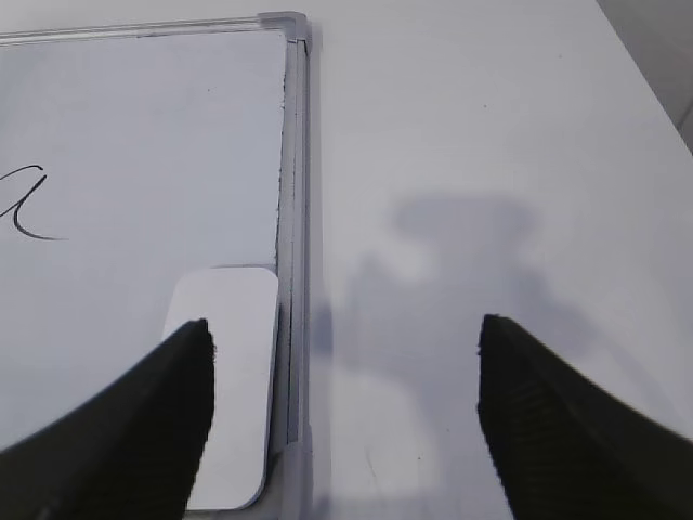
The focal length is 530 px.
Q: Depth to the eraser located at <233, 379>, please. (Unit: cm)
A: It's roughly 27 cm from the lens.
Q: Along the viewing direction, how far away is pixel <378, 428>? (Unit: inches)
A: That's 12 in.
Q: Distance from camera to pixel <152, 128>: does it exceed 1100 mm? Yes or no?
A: no
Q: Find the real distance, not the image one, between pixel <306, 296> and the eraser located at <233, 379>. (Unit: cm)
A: Straight line: 9 cm.
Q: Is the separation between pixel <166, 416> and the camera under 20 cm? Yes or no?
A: yes
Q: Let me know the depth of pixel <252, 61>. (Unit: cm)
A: The camera is 49 cm from pixel <252, 61>.
